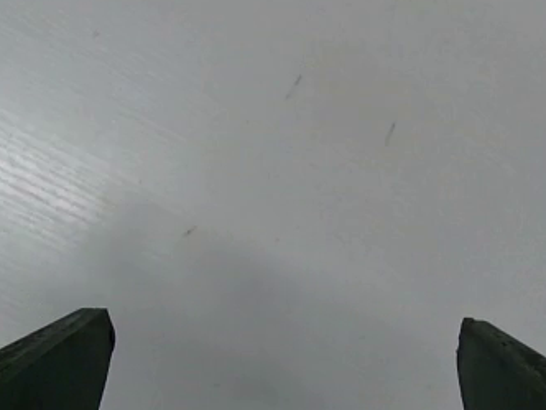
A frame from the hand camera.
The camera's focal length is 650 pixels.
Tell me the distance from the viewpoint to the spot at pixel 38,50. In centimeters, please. 34.6 centimeters
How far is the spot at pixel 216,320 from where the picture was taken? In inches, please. 14.2 inches
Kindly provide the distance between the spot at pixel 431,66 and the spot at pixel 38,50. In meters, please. 0.225 meters
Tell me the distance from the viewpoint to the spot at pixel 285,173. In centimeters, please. 37.4 centimeters
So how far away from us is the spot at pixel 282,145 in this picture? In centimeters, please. 37.5 centimeters
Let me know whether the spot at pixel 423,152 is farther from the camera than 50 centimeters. Nope
